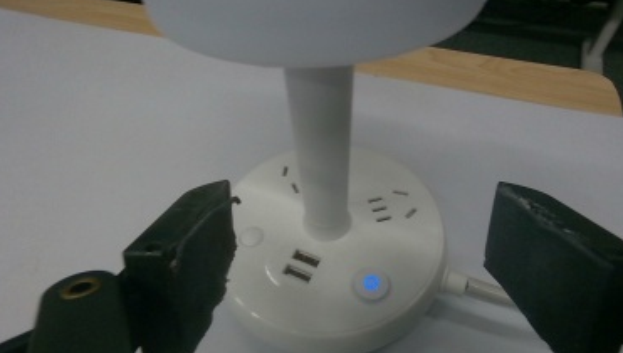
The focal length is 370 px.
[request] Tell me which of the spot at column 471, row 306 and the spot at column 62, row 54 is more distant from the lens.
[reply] The spot at column 62, row 54.
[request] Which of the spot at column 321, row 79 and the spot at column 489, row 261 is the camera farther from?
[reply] The spot at column 321, row 79.
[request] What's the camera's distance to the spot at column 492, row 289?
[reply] 169mm.
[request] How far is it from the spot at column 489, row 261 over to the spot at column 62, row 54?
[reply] 436mm.
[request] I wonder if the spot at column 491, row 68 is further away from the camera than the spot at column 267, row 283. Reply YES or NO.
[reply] YES.
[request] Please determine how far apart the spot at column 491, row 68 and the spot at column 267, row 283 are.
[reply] 315mm.
